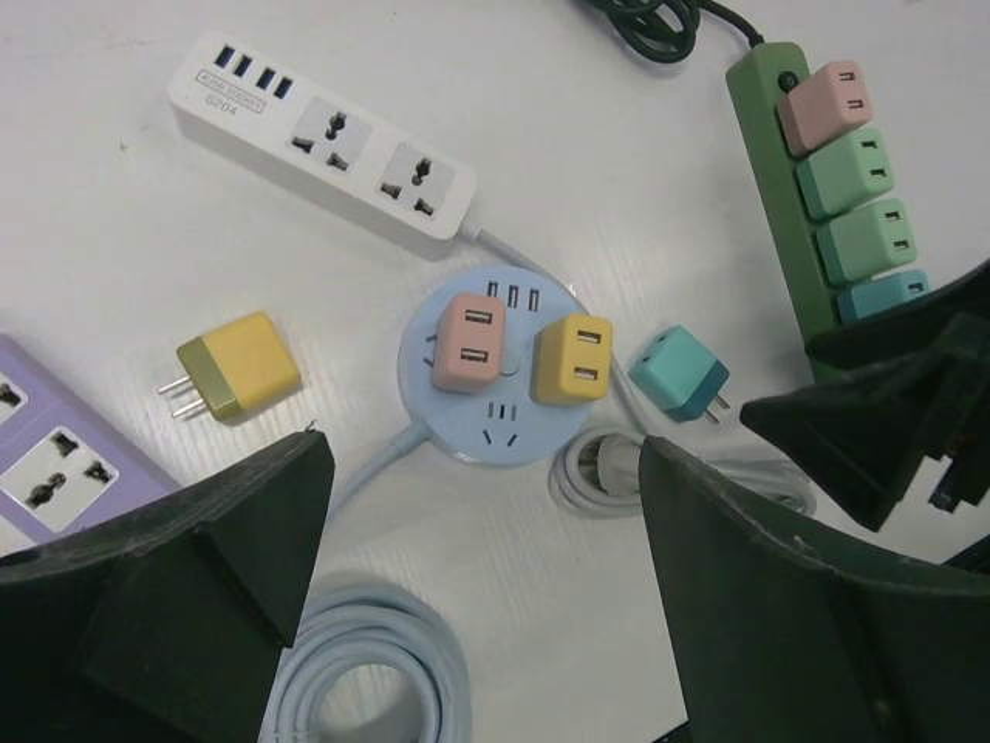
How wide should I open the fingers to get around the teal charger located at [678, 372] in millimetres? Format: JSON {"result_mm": 49}
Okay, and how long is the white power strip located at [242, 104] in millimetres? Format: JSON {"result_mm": 156}
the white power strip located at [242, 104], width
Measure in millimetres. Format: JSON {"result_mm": 55}
